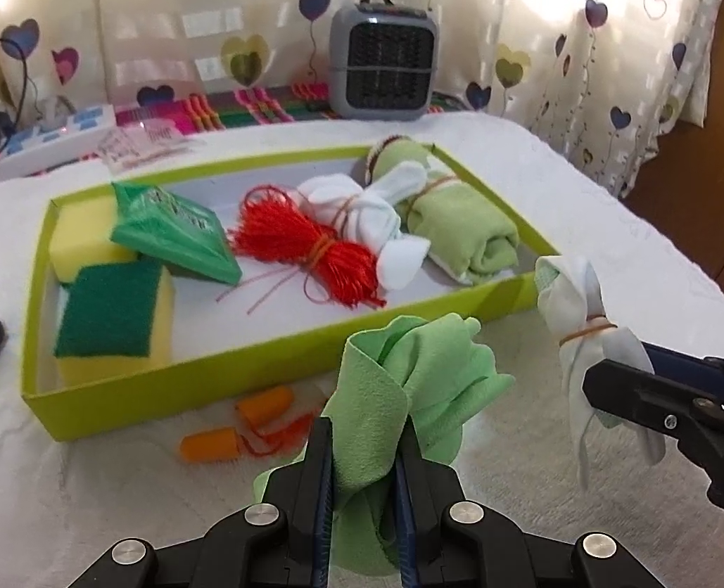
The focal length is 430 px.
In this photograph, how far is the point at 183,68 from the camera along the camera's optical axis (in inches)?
17.06

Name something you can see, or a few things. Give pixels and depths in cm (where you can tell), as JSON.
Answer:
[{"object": "rolled green towel", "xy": [465, 234], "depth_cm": 22.5}, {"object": "green packet", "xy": [176, 234], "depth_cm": 19.9}, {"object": "white sock knot", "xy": [373, 220], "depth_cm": 22.7}, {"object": "crumpled light-green microfibre cloth", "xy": [416, 382]}, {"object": "shallow lime-green cardboard box", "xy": [191, 382], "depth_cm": 15.5}]

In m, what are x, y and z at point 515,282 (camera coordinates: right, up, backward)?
(0.079, 0.007, -0.213)

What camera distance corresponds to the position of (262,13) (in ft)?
1.399

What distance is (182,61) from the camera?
0.425m

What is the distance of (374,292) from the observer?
216 millimetres

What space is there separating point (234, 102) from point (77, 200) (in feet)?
1.001

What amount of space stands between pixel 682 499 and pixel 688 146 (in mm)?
924

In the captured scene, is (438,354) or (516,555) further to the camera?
(438,354)

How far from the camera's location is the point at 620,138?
29.72 inches

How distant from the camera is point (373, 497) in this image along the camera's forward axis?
3.91 inches

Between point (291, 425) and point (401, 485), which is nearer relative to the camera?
point (401, 485)

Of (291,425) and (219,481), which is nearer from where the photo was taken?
(219,481)

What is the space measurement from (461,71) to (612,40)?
0.402 m

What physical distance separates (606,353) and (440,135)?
341mm

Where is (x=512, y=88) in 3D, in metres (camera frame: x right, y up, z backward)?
(0.254, 0.351, -0.645)

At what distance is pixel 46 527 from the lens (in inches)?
4.66

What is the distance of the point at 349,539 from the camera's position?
103mm
